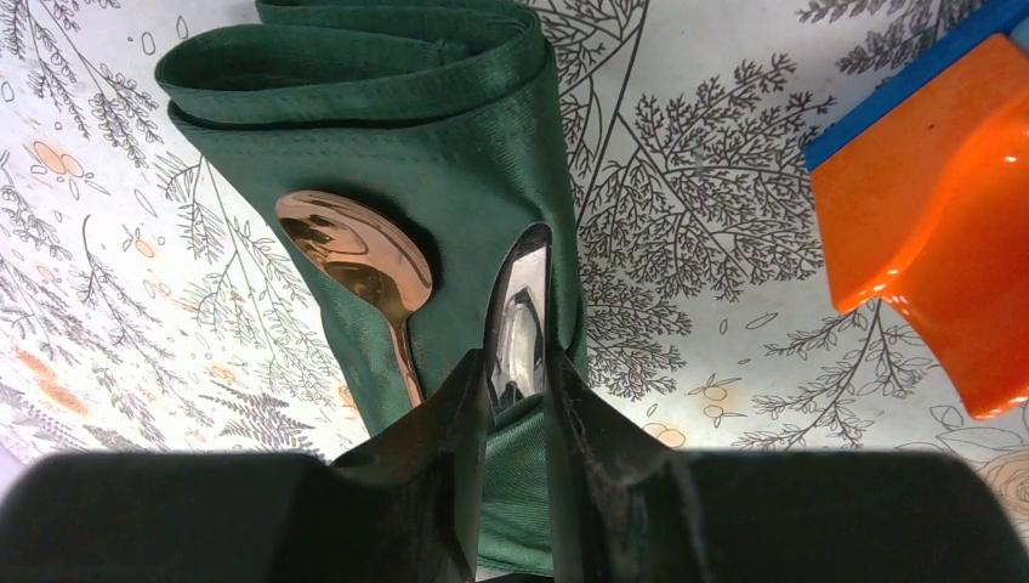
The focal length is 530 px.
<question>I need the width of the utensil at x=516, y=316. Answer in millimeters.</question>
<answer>About 15 millimeters.</answer>
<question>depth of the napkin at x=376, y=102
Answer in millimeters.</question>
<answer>About 95 millimeters.</answer>
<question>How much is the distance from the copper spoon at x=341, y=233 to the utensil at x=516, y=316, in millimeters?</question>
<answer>About 47 millimeters.</answer>
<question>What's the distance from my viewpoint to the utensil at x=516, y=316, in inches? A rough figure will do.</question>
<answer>About 5 inches.</answer>
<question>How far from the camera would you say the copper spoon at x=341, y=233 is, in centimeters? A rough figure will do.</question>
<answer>About 13 centimeters.</answer>
